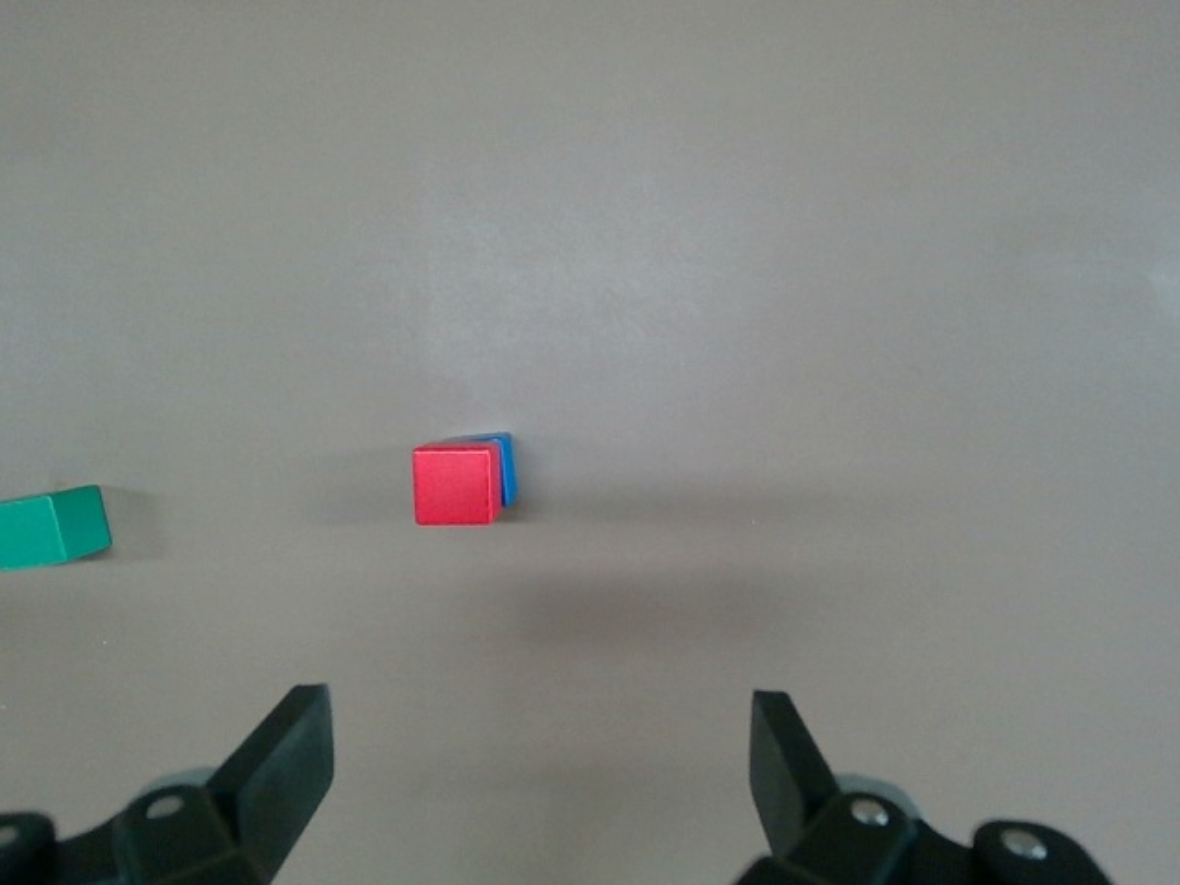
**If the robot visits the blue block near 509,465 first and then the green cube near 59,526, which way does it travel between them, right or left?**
Left.

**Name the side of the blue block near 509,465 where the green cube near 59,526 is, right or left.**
Left.

